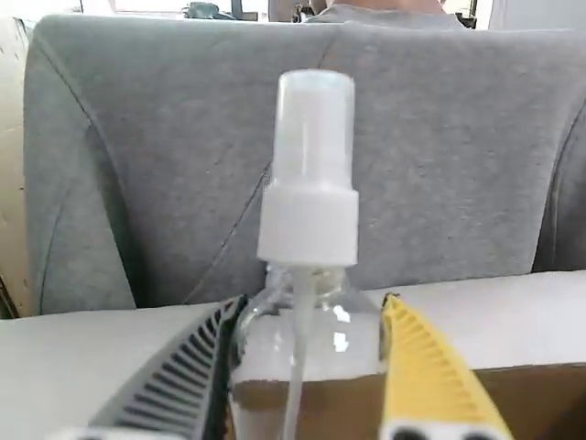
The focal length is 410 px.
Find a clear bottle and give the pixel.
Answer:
[308,353]

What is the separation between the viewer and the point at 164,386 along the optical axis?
8.5 cm

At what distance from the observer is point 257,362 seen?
103mm
